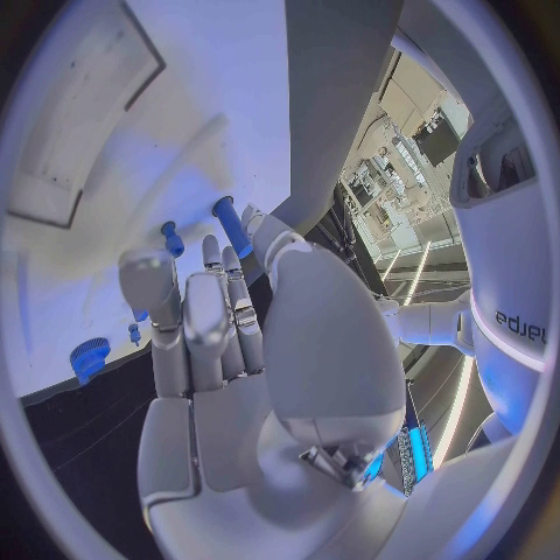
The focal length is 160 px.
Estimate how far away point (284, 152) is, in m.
0.141
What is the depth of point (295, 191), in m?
0.240
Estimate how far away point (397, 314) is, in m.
0.356
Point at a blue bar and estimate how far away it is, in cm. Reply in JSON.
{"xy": [224, 209], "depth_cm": 12.6}
